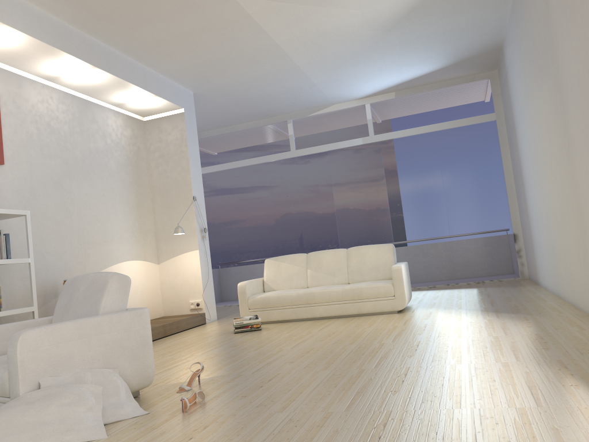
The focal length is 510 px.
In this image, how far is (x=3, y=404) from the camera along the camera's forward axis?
285 cm

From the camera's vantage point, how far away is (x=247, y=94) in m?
8.48

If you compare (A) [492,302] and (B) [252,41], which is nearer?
(A) [492,302]

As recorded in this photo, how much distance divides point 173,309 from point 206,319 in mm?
572

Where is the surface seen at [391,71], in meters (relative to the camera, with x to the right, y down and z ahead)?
(1.56, -2.40, 8.16)

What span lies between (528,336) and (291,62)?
16.5 feet

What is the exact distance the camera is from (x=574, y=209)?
4.43 meters

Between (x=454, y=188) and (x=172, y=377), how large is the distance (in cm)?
651

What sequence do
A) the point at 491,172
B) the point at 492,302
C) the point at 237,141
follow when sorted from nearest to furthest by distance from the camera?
the point at 492,302, the point at 491,172, the point at 237,141

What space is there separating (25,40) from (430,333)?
4777mm

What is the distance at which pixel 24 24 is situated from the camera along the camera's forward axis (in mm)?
4905

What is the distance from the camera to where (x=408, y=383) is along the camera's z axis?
293 centimetres

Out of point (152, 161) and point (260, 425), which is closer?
point (260, 425)

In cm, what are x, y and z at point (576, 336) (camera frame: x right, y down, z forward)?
(202, 83, 365)

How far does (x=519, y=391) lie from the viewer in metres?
2.54

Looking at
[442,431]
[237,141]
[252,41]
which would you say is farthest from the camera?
[237,141]

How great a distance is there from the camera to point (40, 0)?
16.4 feet

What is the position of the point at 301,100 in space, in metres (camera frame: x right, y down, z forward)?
(0.12, -2.16, 9.12)

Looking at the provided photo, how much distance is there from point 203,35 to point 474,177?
520 centimetres

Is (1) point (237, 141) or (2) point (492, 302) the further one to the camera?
(1) point (237, 141)

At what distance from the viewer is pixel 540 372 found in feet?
9.30

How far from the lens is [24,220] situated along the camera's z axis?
547 cm

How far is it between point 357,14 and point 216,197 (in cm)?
888
